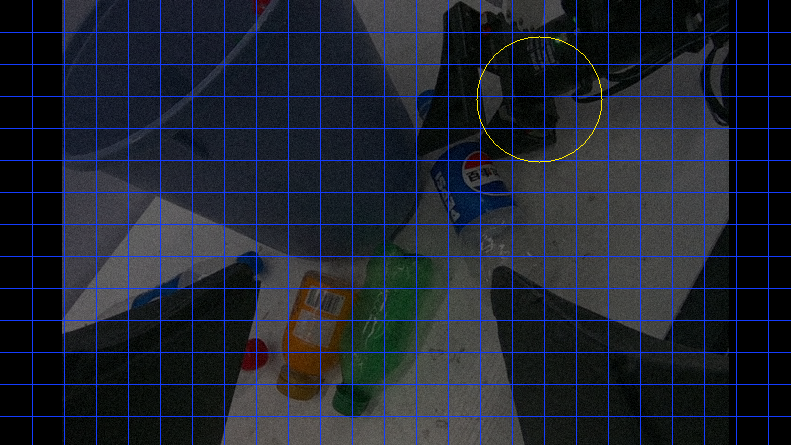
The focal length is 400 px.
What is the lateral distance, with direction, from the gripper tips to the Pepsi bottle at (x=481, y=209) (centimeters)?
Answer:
8.7 centimetres to the right
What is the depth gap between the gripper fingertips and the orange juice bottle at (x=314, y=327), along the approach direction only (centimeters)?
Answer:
8.2 centimetres
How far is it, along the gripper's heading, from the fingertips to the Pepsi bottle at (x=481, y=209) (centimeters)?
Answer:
15.4 centimetres
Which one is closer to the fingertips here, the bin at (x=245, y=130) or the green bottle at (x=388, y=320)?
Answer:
The bin
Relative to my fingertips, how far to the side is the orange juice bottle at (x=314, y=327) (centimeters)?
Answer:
6.1 centimetres to the left
